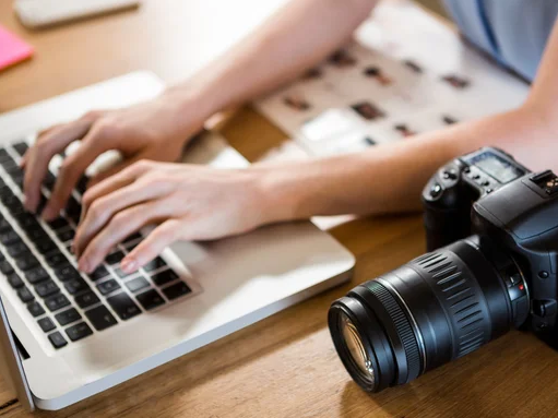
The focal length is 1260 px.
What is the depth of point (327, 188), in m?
0.896
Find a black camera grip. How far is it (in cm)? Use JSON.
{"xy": [447, 206], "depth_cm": 80.9}
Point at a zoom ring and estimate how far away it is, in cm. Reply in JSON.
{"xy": [458, 299], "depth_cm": 75.7}
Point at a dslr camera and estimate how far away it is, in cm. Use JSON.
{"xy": [482, 274], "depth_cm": 76.6}
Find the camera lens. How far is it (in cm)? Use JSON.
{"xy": [427, 312], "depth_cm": 74.9}
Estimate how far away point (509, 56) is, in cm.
105.0
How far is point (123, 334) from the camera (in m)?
0.799
